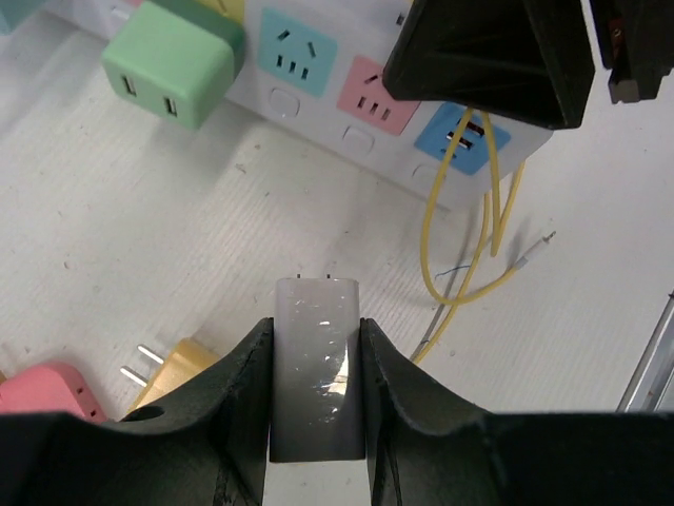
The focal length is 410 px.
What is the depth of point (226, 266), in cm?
21.8
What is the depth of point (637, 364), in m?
0.255
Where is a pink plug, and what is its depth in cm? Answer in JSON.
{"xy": [42, 388], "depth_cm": 18.3}
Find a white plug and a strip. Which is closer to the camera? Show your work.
White plug: at (318, 389), depth ~ 12.1 cm
Strip: at (316, 100), depth ~ 19.6 cm
Comparison: 12.1 < 19.6
Closer: white plug
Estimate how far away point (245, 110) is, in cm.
22.8
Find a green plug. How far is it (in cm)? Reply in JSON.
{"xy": [169, 62], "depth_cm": 15.6}
